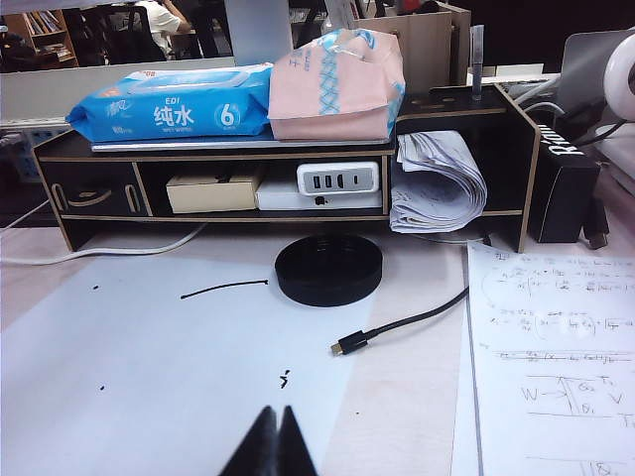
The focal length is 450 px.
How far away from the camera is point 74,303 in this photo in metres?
0.418

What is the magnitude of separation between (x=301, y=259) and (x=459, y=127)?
231 mm

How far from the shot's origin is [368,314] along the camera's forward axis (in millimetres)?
372

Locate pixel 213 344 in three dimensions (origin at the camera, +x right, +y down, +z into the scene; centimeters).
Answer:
(-8.6, 8.5, 35.5)

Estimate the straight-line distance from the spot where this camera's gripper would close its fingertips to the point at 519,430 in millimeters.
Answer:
223

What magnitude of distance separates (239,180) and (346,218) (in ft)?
0.376

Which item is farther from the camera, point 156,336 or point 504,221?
point 504,221

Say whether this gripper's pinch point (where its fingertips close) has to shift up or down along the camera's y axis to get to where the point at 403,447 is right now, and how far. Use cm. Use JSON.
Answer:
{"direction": "down", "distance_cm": 8.6}

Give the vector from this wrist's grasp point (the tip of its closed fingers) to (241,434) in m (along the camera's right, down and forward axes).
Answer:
(-0.041, 0.085, 0.184)

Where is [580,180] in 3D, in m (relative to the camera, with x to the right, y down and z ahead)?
(0.235, -0.051, 0.414)

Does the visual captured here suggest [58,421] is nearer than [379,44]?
Yes

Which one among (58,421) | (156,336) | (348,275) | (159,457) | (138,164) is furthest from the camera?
(138,164)

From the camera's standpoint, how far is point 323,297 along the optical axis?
15.03 inches

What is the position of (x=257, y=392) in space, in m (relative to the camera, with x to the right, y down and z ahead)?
(-0.045, 0.106, 0.308)

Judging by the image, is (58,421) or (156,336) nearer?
(58,421)

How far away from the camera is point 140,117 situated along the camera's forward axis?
431mm

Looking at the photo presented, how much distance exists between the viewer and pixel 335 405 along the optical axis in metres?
0.294

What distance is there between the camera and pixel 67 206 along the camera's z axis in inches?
18.74

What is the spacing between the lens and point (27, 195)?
655 millimetres

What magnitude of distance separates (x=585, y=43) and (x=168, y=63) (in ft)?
1.815

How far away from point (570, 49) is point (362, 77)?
0.360 metres

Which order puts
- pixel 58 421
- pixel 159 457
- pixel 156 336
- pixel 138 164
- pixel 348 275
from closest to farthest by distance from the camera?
pixel 159 457
pixel 58 421
pixel 156 336
pixel 348 275
pixel 138 164

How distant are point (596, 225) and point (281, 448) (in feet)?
1.451

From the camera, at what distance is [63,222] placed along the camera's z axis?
488 mm

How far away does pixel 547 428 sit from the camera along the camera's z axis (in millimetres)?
265

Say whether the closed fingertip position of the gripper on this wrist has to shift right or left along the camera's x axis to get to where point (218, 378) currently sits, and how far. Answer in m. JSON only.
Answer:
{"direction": "left", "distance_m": 0.065}

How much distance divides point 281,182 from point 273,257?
0.254 feet
